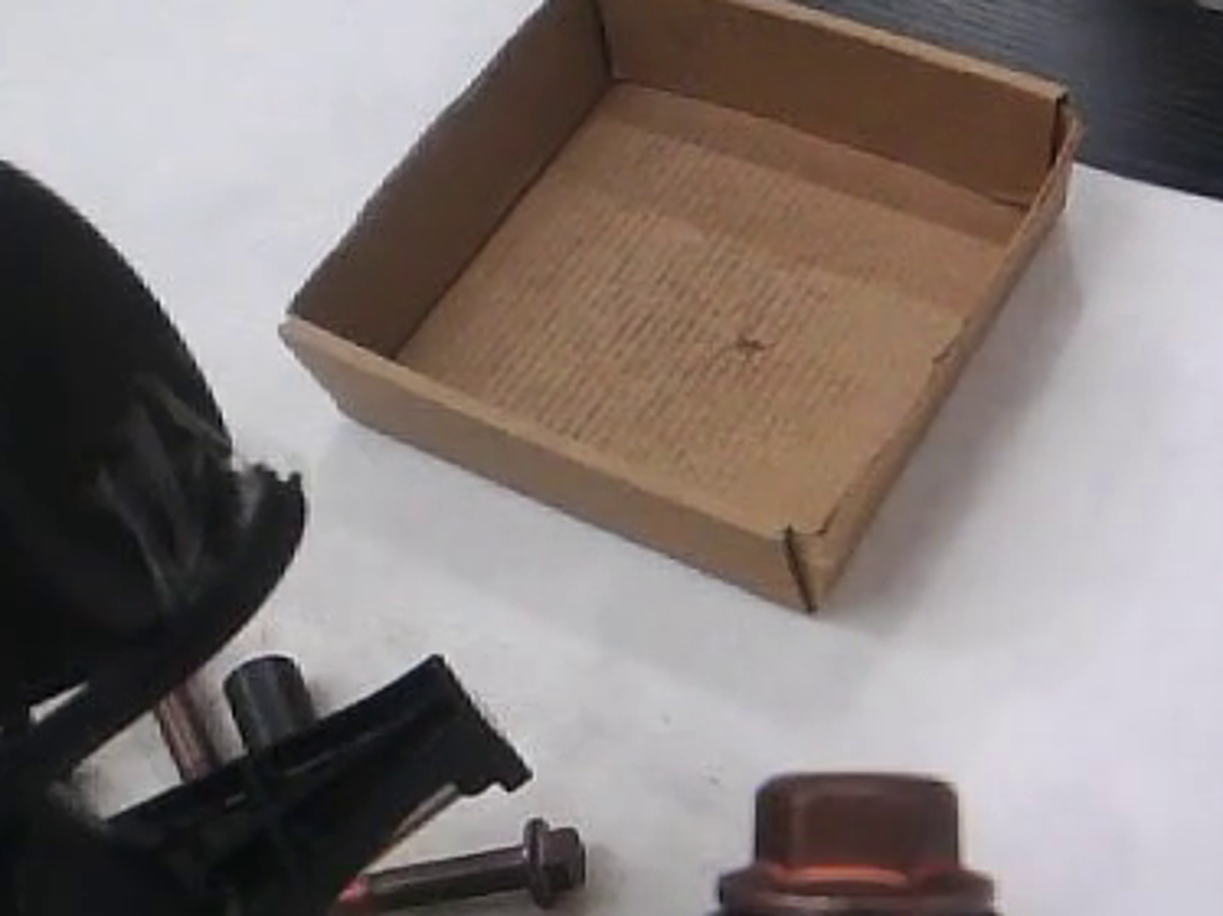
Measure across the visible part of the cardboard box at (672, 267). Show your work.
Physical size ≈ 15.9 cm
Endpoints: (564, 513), (789, 4)
Size in the image = √((789 − 564)² + (513 − 4)²) = 557 px
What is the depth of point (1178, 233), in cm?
45.2
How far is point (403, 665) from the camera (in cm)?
40.3
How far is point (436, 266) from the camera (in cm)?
45.4
